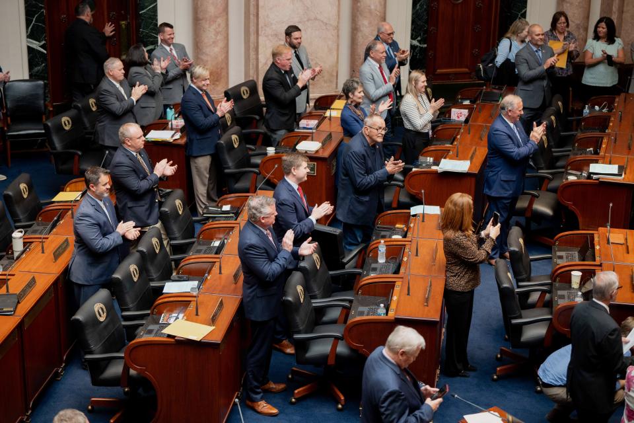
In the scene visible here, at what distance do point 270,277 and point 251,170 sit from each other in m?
3.45

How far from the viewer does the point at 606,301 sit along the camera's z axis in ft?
18.0

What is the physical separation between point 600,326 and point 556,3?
9.79 m

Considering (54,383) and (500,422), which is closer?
(500,422)

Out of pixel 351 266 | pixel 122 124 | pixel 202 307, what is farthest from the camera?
pixel 122 124

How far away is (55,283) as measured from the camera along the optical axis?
6.73 metres

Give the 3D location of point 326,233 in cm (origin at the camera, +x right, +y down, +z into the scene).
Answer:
(8, 19, 741)

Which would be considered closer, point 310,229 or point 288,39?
point 310,229

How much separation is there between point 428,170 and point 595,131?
2.96 meters

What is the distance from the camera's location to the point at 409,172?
9609mm

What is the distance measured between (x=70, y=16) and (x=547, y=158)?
6.92m

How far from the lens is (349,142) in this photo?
809 cm

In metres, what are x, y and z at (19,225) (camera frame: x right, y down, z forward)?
(-2.83, 0.13, 8.17)

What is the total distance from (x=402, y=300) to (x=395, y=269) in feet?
2.88

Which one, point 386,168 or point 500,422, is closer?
point 500,422

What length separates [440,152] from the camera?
9.66m

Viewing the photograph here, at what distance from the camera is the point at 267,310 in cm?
618

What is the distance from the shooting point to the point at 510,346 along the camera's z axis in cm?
707

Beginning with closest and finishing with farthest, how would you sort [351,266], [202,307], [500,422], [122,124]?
1. [500,422]
2. [202,307]
3. [351,266]
4. [122,124]

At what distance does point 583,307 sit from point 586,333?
0.19 meters

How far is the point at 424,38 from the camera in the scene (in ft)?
46.9

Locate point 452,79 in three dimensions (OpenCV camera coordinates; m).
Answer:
(2.30, -2.23, 14.57)

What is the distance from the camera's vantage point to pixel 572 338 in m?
5.56
